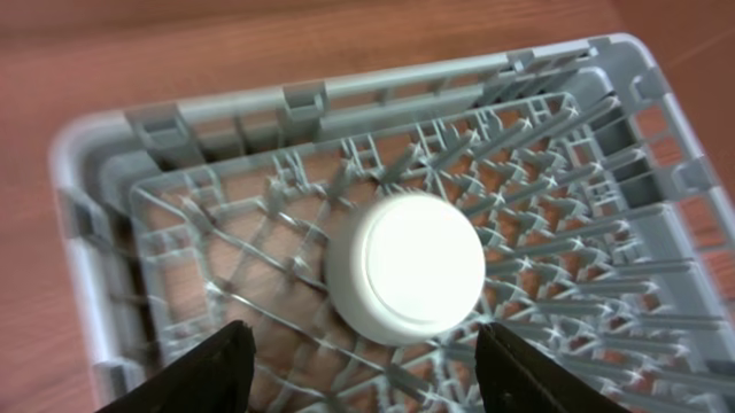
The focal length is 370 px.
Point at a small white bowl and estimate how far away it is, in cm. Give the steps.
Position in the image: (404, 269)
Edge pixels: (331, 300), (478, 237)
Size in pixels = sqrt((478 - 331)**2 + (300 - 237)**2) = 160 px
Actual size ~ 11.4 cm
Distance from the camera = focal length * actual size / size in pixels = 370 * 11.4 / 160 = 26.4 cm
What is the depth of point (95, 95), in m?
0.315
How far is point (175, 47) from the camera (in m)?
0.343
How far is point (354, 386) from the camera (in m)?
0.301
